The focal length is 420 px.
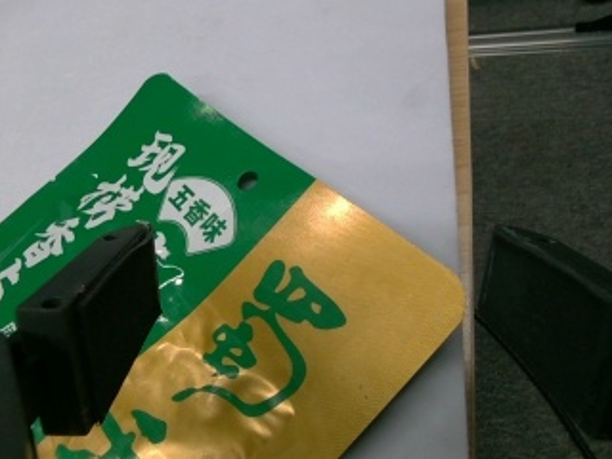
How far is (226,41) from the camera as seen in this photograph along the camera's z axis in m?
0.217

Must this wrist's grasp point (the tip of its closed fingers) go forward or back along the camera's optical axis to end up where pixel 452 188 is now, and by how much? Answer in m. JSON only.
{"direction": "forward", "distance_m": 0.023}

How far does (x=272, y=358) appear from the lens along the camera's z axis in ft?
0.369

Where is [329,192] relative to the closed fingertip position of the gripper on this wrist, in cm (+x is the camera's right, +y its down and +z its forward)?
(0.5, -1.8, 2.2)

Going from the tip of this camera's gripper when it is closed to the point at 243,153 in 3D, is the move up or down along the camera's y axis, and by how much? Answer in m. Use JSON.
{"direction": "up", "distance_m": 0.034}

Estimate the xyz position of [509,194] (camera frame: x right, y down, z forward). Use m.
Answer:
(0.381, -0.067, 0.801)

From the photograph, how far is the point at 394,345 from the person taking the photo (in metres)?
0.109

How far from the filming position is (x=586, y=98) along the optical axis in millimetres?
874

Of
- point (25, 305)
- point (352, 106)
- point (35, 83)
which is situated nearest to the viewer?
point (25, 305)

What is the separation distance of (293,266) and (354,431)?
0.047 m

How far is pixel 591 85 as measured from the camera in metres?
0.888

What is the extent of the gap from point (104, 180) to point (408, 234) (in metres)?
0.122

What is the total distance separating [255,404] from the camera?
0.108 m

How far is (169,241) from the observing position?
14.1 cm

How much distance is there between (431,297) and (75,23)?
307 millimetres

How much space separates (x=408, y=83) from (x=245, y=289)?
10.4 centimetres

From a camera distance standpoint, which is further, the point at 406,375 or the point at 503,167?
the point at 503,167

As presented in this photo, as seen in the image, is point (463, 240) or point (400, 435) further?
point (463, 240)

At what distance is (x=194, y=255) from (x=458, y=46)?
14.0 centimetres

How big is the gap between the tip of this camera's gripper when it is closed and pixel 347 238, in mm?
16

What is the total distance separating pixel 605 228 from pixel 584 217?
3.5 centimetres

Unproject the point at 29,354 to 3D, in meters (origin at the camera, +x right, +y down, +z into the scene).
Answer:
(-0.043, 0.020, 0.063)

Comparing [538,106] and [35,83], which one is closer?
[35,83]

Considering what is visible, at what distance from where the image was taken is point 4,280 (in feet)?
0.480

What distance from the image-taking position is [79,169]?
0.174 metres

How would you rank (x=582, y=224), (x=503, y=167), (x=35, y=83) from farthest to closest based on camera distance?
(x=503, y=167), (x=582, y=224), (x=35, y=83)

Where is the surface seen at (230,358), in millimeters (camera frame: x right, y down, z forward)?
(-21, 36, 115)
